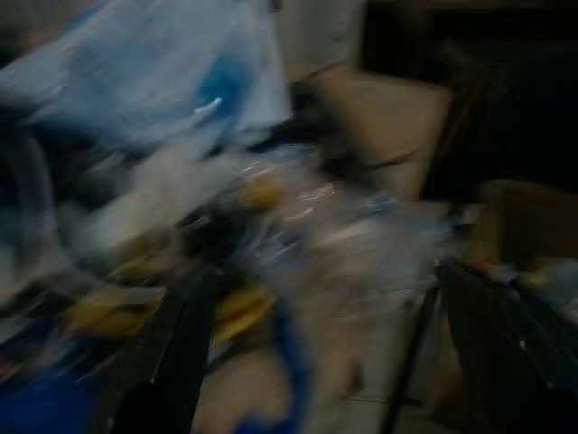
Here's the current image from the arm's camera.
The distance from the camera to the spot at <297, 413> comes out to 16.2 centimetres.
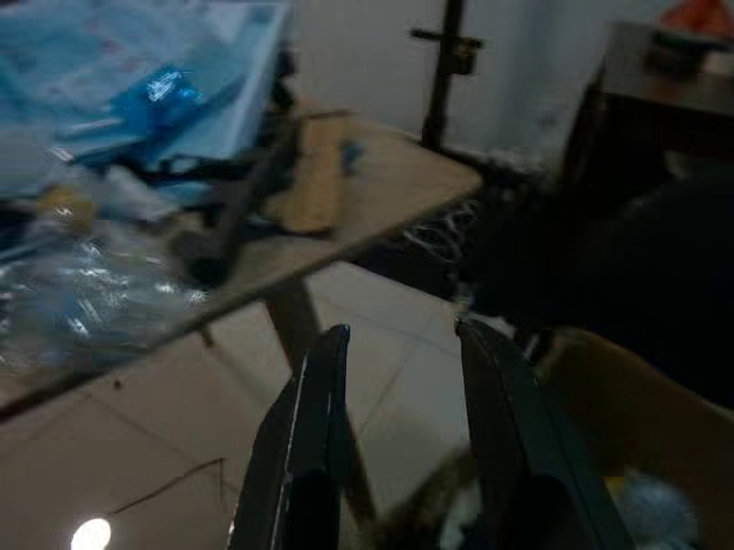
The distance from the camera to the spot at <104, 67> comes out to 35.2 centimetres.
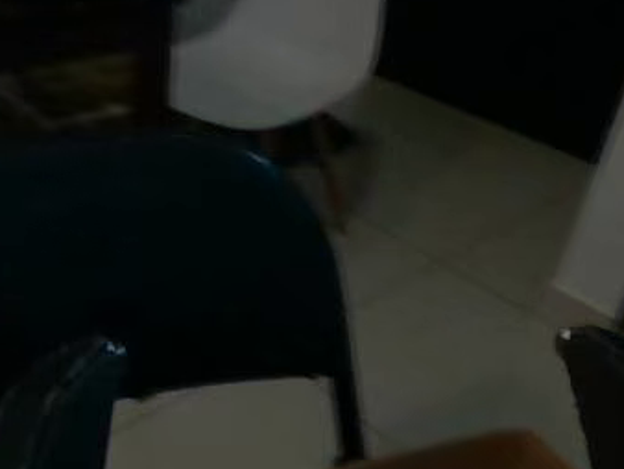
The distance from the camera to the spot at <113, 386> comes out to 10.1 centimetres.
